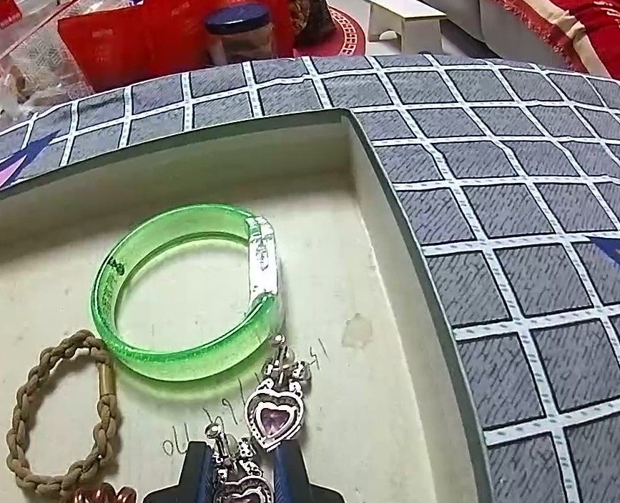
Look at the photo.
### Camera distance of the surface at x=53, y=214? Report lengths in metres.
0.187

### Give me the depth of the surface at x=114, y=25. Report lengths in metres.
0.508

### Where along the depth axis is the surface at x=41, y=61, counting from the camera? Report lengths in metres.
0.579

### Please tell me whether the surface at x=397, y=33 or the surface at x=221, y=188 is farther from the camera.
surface at x=397, y=33

